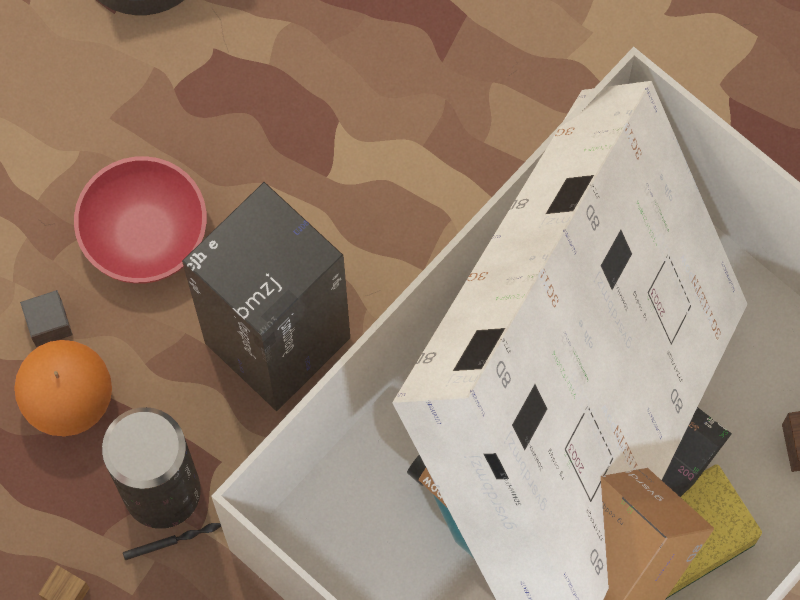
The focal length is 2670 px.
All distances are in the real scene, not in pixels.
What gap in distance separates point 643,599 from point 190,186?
1.481 ft

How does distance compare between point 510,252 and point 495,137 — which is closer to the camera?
point 510,252

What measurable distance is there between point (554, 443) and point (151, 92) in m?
0.481

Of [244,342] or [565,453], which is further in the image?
[244,342]

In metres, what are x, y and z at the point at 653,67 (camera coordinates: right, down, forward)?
(0.164, -0.150, 1.723)

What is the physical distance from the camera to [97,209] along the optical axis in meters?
1.865

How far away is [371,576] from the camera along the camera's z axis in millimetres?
1798

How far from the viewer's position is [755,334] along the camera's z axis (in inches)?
72.65

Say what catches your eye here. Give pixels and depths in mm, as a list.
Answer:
- block (46,318): 1826 mm
- box (269,295): 1656 mm

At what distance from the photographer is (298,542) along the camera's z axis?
1805 mm

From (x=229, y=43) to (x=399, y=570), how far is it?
40.2 cm

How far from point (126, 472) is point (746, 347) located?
0.448m

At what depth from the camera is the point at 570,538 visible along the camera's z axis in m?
1.586

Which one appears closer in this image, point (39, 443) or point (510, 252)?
point (510, 252)

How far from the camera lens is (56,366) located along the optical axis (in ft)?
5.848

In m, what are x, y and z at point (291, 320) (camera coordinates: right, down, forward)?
(-0.068, 0.013, 1.681)

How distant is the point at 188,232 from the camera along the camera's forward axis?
186.2cm

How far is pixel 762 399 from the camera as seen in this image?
1832mm
